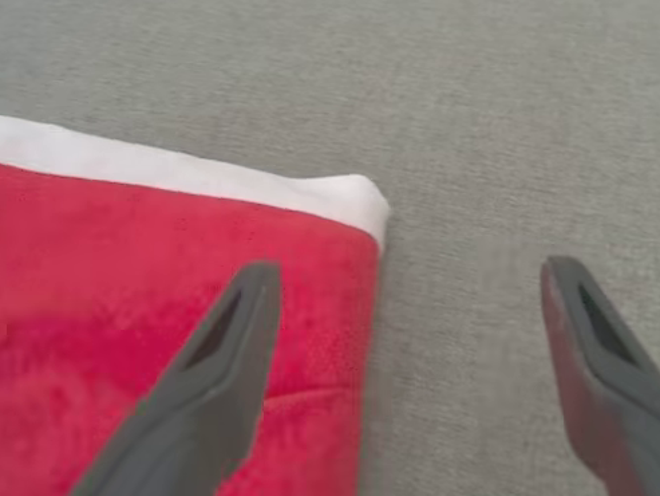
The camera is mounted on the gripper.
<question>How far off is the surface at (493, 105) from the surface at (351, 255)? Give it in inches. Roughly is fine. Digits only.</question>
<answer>4</answer>
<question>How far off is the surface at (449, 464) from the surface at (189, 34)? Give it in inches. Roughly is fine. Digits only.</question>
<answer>9</answer>
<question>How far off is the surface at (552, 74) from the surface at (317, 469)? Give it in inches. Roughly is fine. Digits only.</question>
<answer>7</answer>
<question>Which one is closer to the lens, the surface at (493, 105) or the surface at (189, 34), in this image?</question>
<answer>surface at (493, 105)</answer>
